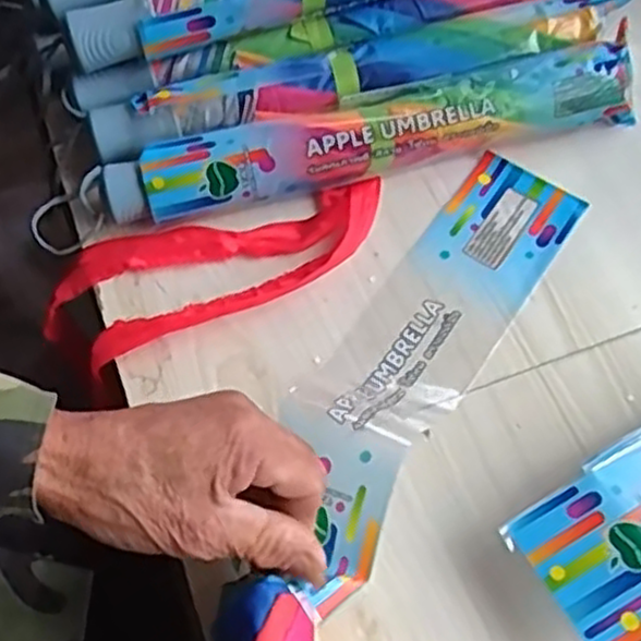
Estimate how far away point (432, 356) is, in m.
0.444
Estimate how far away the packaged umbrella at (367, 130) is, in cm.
51.6
